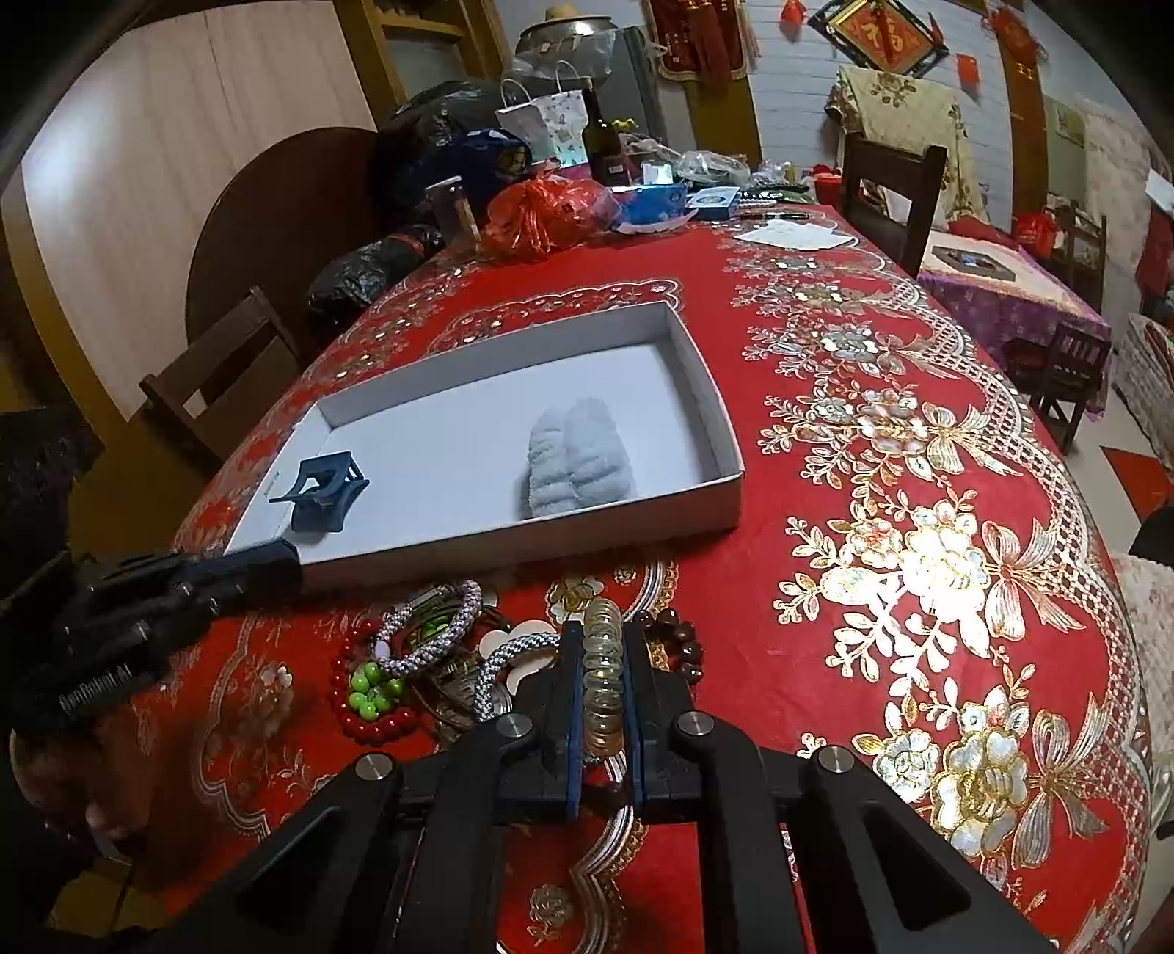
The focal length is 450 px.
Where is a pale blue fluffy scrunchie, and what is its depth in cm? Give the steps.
Location: (575, 459)
Opposite edges: (528, 467), (623, 445)
Span in pixels = sqrt((623 - 528)^2 + (467 - 445)^2) = 98 px
Real span ≈ 4.8 cm
Depth = focal length * real span / span in pixels = 450 * 4.8 / 98 = 22.0 cm
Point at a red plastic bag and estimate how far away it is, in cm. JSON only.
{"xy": [543, 205], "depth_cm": 58.7}
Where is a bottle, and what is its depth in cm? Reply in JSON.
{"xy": [602, 135], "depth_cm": 67.5}
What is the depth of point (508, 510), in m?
0.250
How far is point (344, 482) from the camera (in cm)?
28.5
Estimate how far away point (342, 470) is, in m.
0.277
